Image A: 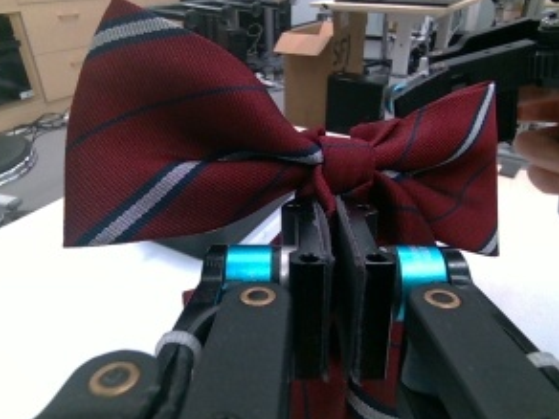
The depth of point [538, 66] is 0.2 meters.
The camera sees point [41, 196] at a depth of 1.8 meters.
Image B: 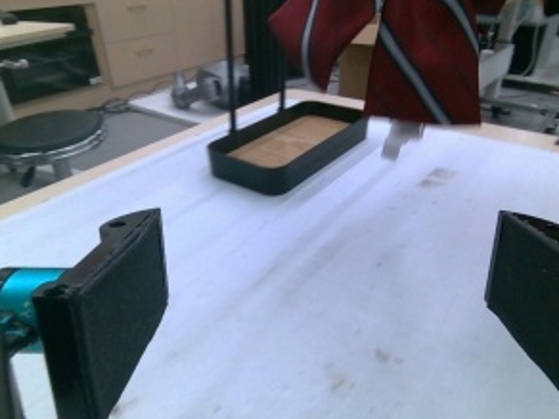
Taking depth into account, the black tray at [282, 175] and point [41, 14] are 2.5 meters apart.
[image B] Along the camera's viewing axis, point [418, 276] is 0.3 meters out.
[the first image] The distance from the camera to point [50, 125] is 2.5 meters.
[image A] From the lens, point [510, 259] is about 0.4 meters away.
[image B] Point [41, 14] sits 2.3 meters from the camera.
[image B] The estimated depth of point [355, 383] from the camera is 0.2 meters.
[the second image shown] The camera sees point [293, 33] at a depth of 0.2 meters.
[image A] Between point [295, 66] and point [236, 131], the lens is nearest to point [236, 131].
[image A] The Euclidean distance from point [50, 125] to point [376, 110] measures 1.9 meters.
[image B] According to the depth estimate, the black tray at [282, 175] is 0.4 meters from the camera.
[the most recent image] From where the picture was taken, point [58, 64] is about 2.5 meters away.
